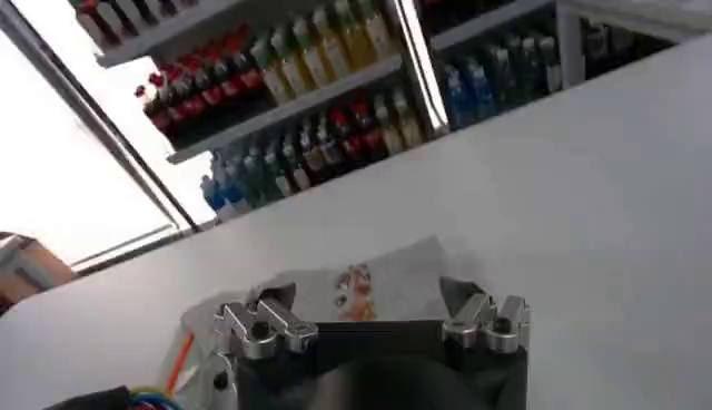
Point (336, 123) appears at a camera distance of 51.1 inches.
Along the optical axis, point (613, 55) lies beyond point (181, 337) by 28.9 inches.
Of point (3, 291) and point (379, 269), the more remote from the camera is point (3, 291).
Point (623, 237) is at a depth of 11.1 inches.
In this image, the depth of point (85, 68) is roughly 69.6 inches.
Straight-line distance, point (613, 55) to point (623, 237): 45.5 inches.
In the real scene, point (181, 337) and point (379, 269) are separated by 9.2 inches, point to point.
